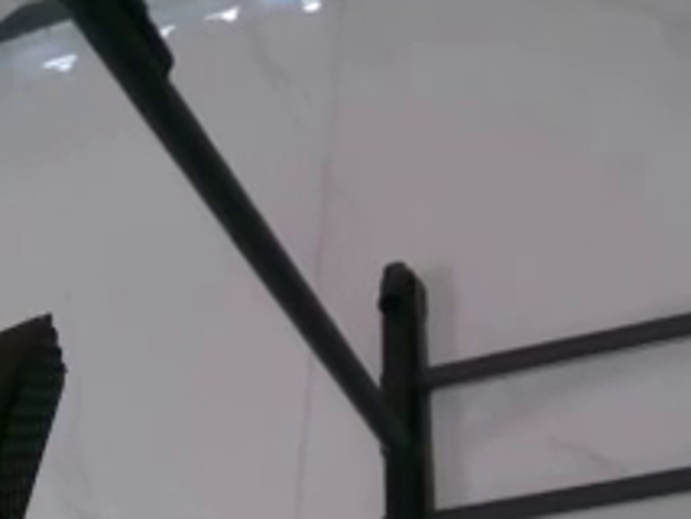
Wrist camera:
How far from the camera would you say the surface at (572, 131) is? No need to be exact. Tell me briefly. About 1062mm.
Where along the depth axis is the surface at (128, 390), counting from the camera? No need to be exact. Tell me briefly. Close to 1068mm.
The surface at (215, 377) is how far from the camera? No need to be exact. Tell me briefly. Around 1037mm.
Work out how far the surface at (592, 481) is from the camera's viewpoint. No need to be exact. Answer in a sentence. It's roughly 818mm from the lens.
